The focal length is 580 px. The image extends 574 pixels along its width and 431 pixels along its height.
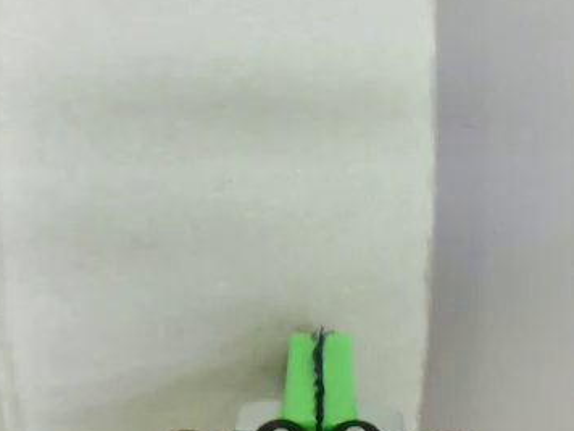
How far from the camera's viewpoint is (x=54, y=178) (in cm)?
12.4

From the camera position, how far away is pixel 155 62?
0.122m

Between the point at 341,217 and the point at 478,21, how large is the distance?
0.449 ft

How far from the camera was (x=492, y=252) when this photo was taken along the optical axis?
232 millimetres

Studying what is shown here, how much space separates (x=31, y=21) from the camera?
0.389 feet

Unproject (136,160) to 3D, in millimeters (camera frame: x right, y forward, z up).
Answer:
(-33, 122, 12)

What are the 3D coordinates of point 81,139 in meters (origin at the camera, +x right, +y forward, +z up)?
(-0.046, 0.123, 0.017)

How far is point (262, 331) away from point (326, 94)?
57mm

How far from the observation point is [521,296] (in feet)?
0.772

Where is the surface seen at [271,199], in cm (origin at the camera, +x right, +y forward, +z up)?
(-0.3, 12.8, 0.4)

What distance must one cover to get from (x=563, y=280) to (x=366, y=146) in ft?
0.508

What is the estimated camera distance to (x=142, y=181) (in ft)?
0.404

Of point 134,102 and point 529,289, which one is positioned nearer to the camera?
point 134,102

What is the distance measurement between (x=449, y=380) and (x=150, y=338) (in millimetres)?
156

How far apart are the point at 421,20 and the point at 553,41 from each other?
0.130m

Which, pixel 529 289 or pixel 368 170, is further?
pixel 529 289

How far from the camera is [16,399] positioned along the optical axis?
0.131 meters

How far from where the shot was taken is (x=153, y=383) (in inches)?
5.18

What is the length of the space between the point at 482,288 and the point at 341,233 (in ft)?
0.416

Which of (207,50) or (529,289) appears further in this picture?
(529,289)

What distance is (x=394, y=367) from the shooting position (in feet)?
0.466
